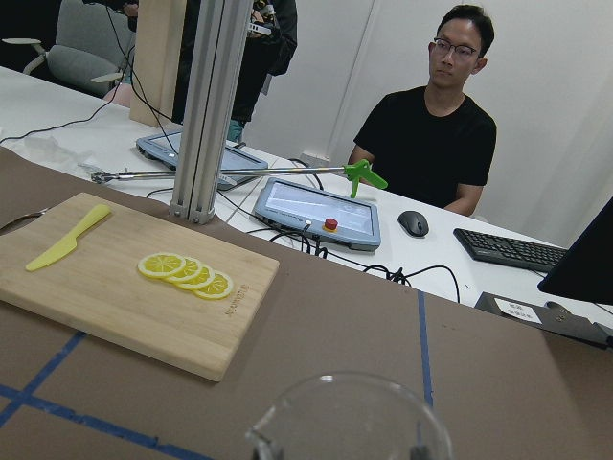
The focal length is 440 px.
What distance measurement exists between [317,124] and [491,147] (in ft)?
3.99

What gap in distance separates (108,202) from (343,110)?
2.02 metres

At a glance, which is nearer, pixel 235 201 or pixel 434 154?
pixel 235 201

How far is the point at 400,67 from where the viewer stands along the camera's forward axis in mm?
2376

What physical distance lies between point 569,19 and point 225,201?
2095 millimetres

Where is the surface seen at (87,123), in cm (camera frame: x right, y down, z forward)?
(-61.3, -29.4, 123.3)

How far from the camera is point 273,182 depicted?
114.6cm

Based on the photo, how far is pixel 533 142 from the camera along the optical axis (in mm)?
2440

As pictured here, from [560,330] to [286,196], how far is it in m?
0.65

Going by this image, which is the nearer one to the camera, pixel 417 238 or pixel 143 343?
pixel 143 343

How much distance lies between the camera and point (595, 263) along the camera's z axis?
743 mm

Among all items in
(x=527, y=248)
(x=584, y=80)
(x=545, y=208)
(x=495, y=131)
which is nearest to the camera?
(x=527, y=248)

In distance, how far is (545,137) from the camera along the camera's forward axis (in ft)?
7.93

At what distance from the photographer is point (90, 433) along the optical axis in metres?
0.39

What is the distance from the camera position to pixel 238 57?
610 mm

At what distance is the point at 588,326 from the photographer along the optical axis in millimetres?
861

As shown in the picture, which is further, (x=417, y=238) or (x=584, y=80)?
(x=584, y=80)

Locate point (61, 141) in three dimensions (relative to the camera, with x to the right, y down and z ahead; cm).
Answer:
(-61.1, -21.6, 109.9)

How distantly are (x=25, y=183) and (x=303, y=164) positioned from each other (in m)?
0.81

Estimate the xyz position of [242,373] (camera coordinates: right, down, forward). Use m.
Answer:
(-0.072, 0.161, 0.491)

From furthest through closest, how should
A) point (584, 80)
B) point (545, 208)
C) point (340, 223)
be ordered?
point (545, 208) > point (584, 80) > point (340, 223)

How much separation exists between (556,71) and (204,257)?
7.679ft

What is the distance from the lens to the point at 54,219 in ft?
1.99
